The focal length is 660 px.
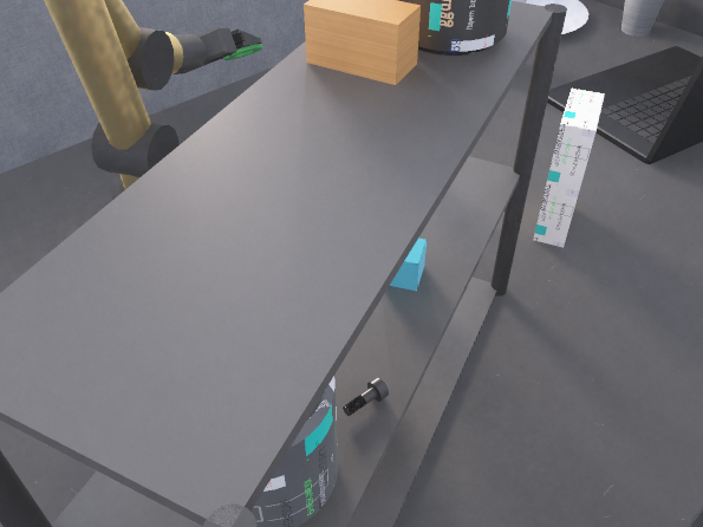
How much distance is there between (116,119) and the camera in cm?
73.9

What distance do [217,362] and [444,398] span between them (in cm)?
41.7

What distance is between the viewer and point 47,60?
1.066m

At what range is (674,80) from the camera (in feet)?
3.631

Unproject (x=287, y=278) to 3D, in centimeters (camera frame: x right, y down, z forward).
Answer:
(-3.0, 0.7, 31.2)

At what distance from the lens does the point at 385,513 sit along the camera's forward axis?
1.878 ft

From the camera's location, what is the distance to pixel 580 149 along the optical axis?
0.726 metres

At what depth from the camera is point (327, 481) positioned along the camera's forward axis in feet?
1.275

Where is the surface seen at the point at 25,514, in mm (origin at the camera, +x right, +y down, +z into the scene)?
(-175, 135, 358)

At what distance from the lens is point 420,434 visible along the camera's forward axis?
627mm

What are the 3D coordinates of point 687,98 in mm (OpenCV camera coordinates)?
(442, -217, 857)

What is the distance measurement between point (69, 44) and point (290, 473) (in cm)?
52.6

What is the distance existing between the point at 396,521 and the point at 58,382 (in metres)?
0.385

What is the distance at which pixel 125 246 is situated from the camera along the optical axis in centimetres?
32.9

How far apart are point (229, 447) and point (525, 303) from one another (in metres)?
0.566

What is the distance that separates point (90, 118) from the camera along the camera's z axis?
1171 millimetres
